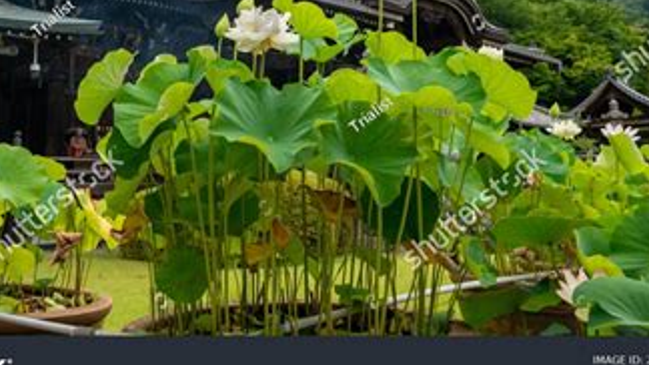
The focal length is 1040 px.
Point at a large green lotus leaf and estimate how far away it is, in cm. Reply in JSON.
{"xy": [645, 307], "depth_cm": 221.6}
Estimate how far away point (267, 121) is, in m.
2.386
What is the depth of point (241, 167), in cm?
244.0
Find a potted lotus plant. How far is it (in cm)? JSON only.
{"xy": [305, 169], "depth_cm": 248.4}
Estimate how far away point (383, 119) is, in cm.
240.5
